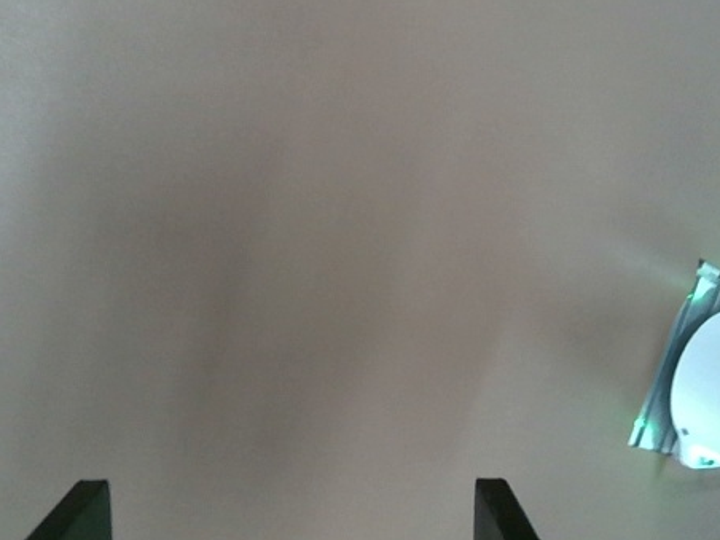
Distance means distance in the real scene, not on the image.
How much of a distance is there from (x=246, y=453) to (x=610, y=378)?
34.7 cm

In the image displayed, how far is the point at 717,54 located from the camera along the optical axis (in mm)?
573

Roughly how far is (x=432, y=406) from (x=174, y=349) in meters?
0.209

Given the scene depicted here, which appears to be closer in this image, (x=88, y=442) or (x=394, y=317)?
(x=88, y=442)

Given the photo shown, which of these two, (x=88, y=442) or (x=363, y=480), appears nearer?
(x=88, y=442)

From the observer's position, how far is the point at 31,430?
13.98 inches

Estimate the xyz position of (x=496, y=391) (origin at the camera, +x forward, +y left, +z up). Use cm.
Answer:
(51.7, -11.2, -10.0)

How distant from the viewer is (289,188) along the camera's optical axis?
40.4 cm

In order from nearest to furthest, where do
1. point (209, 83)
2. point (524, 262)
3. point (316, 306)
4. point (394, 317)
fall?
1. point (209, 83)
2. point (316, 306)
3. point (394, 317)
4. point (524, 262)

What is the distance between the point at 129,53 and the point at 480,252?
0.943ft

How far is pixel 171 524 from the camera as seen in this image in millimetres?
405

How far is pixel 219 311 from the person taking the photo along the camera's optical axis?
396 mm

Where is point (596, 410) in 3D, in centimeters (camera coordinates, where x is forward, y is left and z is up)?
(57.7, -21.6, -12.8)

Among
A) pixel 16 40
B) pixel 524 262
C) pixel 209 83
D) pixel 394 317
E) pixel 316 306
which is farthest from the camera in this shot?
pixel 524 262

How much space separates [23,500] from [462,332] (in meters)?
0.322

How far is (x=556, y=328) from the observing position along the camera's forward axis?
0.537m

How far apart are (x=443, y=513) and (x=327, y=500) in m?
0.111

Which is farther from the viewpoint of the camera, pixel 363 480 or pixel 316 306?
pixel 363 480

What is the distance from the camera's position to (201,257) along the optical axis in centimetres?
38.5

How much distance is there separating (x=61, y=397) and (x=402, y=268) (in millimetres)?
241

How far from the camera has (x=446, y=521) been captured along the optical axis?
1.691ft

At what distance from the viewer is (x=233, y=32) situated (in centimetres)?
37.0

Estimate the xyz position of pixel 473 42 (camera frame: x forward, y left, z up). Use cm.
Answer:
(45.1, -8.3, 16.7)
